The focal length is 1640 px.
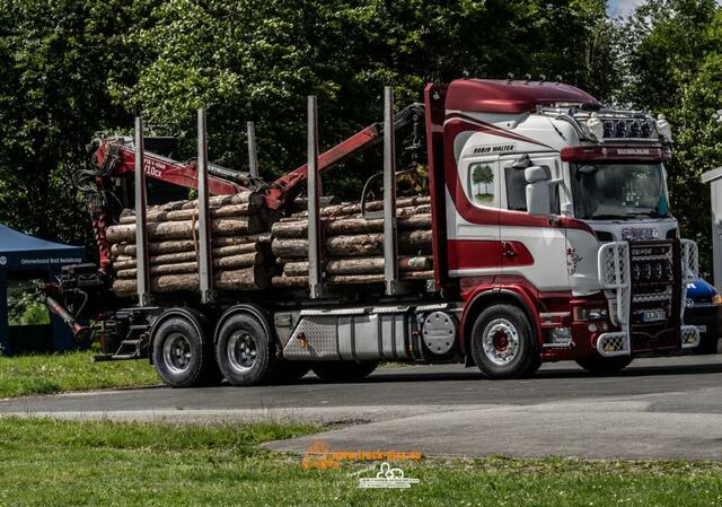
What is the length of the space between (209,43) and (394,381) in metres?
19.7

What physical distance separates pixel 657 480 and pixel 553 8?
42434 millimetres

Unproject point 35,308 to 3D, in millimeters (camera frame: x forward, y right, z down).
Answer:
(48469, -9603, 1631)

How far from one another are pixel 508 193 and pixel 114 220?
8172 millimetres

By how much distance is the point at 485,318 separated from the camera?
70.4ft

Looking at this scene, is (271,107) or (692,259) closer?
(692,259)

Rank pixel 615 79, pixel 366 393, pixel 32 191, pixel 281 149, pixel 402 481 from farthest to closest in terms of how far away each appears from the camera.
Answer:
pixel 615 79, pixel 32 191, pixel 281 149, pixel 366 393, pixel 402 481

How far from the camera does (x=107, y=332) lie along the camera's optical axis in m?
25.9

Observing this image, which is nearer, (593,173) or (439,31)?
(593,173)

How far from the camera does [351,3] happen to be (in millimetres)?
46344

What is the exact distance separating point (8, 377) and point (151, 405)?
7.09 meters

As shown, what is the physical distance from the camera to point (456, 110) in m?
22.1

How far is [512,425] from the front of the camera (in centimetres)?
1456

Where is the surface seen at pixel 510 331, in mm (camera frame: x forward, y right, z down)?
(21219, 1931, 1005)

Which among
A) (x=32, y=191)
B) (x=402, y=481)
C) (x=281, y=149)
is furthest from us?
(x=32, y=191)

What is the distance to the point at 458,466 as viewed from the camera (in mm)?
12469

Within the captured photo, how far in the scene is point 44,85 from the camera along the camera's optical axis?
4988cm

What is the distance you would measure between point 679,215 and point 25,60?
21335 mm

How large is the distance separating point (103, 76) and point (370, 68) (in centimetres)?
879

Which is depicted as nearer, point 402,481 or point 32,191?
point 402,481

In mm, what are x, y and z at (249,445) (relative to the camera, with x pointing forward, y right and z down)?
(14859, -1005, 1735)

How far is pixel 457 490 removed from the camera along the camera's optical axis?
36.1 feet

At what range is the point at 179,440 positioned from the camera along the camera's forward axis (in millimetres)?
15336
